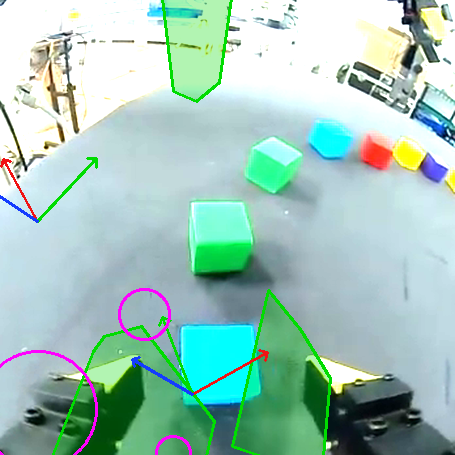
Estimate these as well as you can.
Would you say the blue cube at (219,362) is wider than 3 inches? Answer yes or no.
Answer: no
